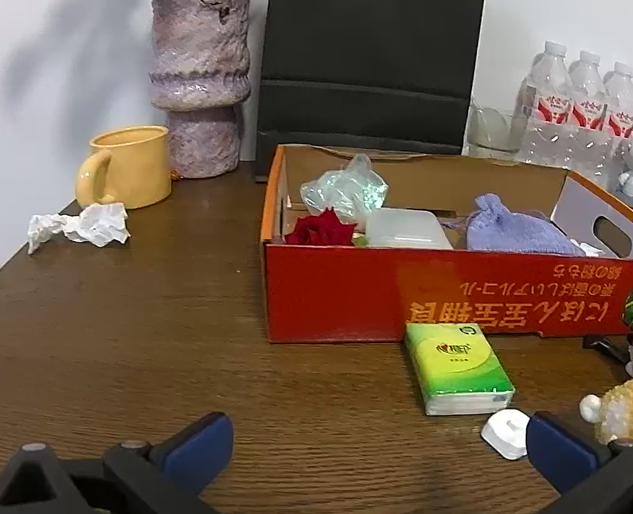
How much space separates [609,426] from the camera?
188mm

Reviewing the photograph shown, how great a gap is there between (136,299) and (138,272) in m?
0.04

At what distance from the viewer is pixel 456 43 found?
49.5 cm

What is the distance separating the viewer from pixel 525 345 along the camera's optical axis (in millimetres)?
295

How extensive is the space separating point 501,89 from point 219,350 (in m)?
0.57

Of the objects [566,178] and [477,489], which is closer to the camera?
[477,489]

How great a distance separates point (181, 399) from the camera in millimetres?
248

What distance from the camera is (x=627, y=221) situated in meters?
0.37

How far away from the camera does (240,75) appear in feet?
1.80

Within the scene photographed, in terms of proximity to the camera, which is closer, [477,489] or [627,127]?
[477,489]

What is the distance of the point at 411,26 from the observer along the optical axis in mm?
494

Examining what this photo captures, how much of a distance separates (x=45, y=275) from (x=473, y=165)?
0.44 metres

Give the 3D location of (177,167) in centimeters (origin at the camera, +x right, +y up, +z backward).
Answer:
(-18.4, 11.9, -58.3)

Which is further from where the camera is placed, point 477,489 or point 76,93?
point 76,93

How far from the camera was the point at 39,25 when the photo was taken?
58.5 cm

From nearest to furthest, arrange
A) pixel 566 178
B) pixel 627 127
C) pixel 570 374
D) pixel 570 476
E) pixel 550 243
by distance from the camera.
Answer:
1. pixel 570 476
2. pixel 570 374
3. pixel 550 243
4. pixel 566 178
5. pixel 627 127

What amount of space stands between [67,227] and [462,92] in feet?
1.53

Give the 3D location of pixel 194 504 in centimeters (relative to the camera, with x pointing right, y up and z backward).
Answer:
(-2.3, -4.2, -7.0)

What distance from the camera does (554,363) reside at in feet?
0.91

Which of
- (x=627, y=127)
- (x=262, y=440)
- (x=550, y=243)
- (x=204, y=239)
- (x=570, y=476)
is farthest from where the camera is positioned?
(x=627, y=127)

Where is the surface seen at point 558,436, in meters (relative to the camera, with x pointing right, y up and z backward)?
(0.063, -0.047, -0.103)

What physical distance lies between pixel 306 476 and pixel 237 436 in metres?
0.04

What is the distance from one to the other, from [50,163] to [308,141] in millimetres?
467
